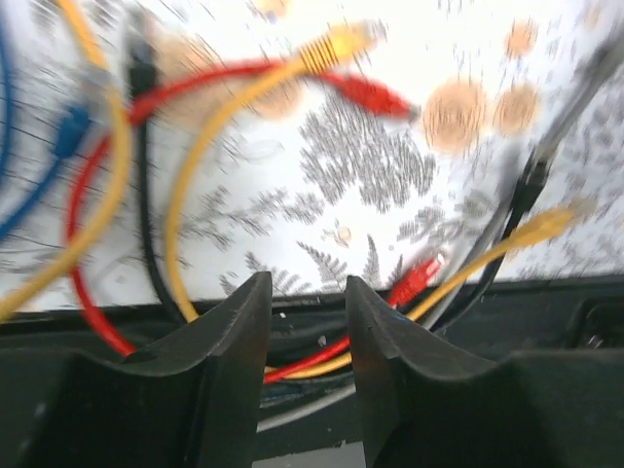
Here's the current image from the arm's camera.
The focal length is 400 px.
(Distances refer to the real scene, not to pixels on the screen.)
Euclidean distance the point at (482, 205) to the point at (12, 36) ... 10.1 inches
nearer of the point at (171, 246) and the point at (429, 194) ... the point at (171, 246)
the point at (12, 36) camera distance ... 6.4 inches
depth to the point at (501, 151) ... 9.7 inches
how much farther the point at (482, 205) is than the point at (184, 107) ... 2.7 inches
the point at (181, 273) z-depth ... 8.6 inches
the point at (429, 194)–the point at (181, 273) distance ... 5.9 inches
